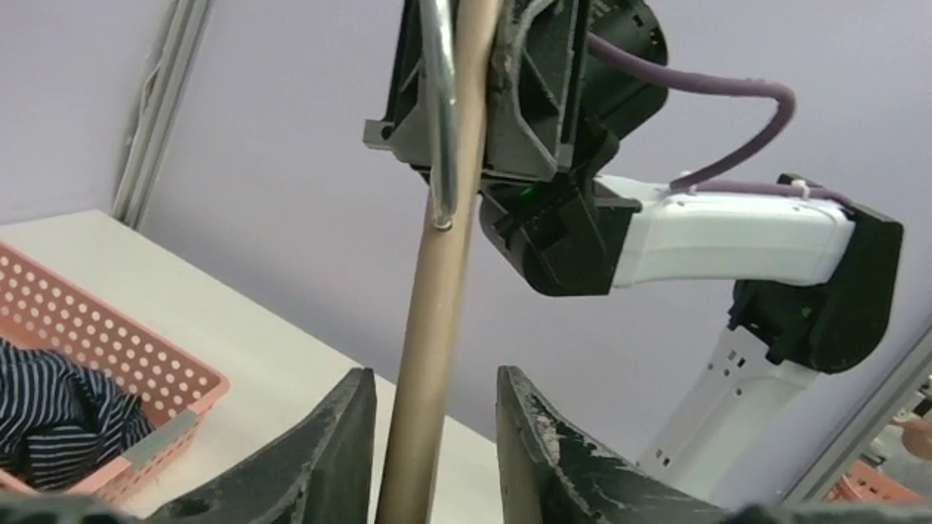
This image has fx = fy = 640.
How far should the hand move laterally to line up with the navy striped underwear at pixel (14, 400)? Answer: left by 11.5 inches
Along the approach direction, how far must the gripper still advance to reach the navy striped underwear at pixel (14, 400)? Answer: 5.6 inches
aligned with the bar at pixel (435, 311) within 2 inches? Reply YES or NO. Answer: YES
